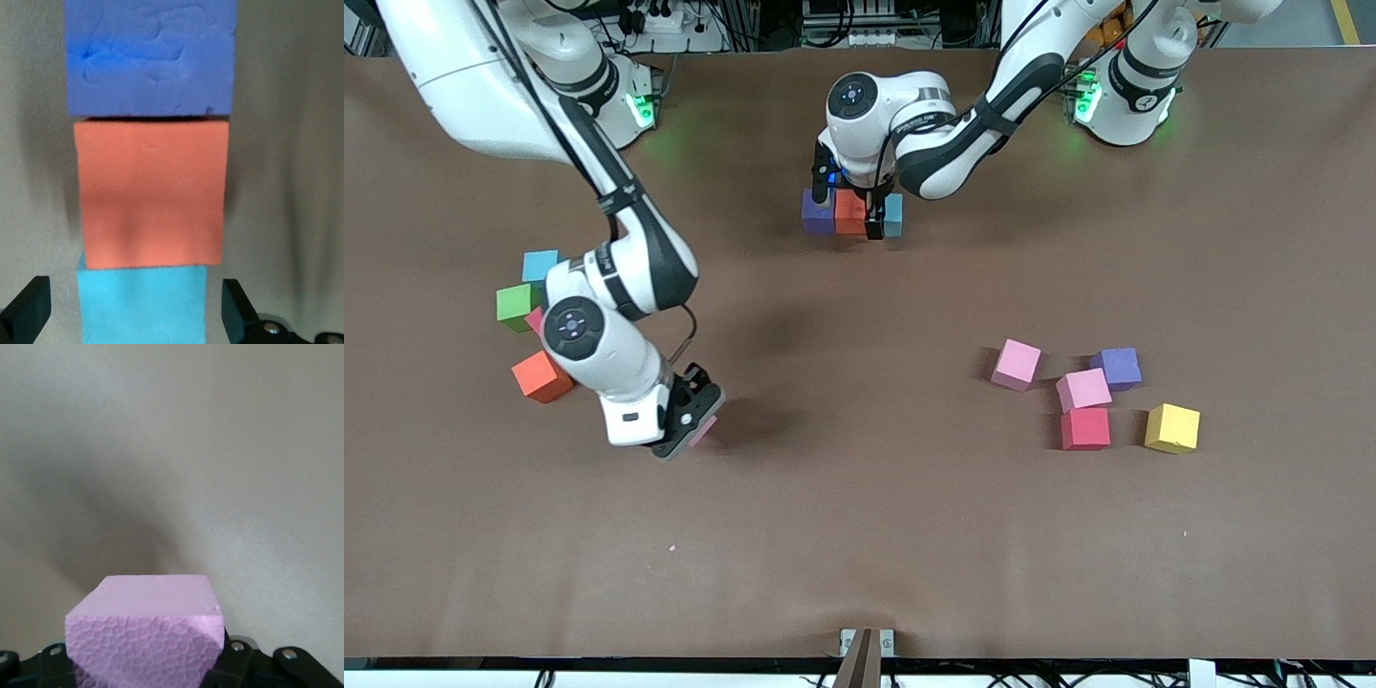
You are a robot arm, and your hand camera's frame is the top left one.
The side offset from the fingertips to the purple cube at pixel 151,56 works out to 0.4 in to the right.
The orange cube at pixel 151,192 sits 2.9 in from the gripper's fingertips.
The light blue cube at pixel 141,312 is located 1.3 in from the end effector's fingertips.
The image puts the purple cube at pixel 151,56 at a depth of 4.1 in.
